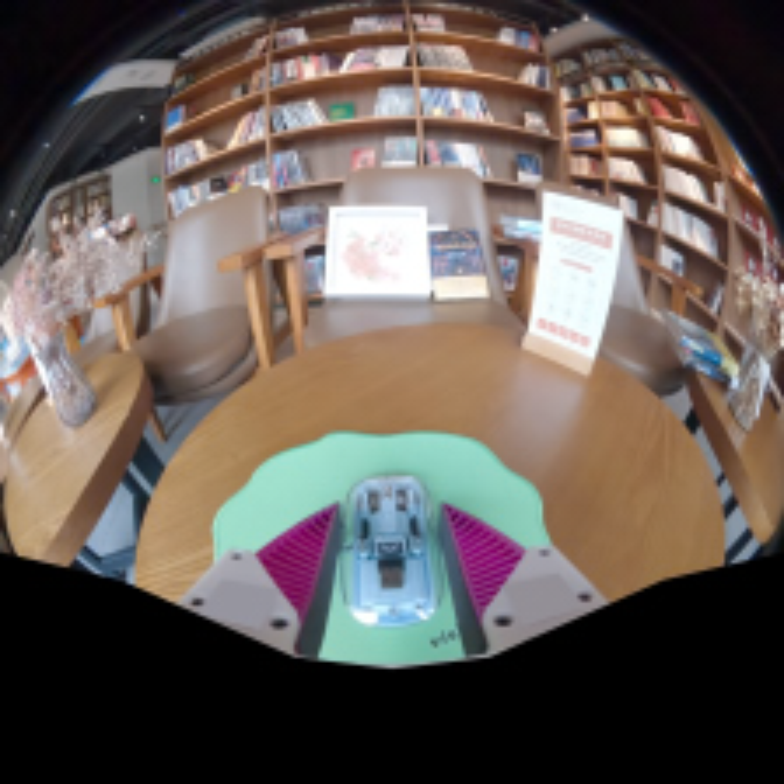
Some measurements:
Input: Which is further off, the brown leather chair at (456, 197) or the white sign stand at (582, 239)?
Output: brown leather chair
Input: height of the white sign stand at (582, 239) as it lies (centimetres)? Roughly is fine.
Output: 21
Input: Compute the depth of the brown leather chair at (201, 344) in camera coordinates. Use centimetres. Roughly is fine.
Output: 67
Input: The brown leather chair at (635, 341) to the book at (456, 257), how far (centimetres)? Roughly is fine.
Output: 57
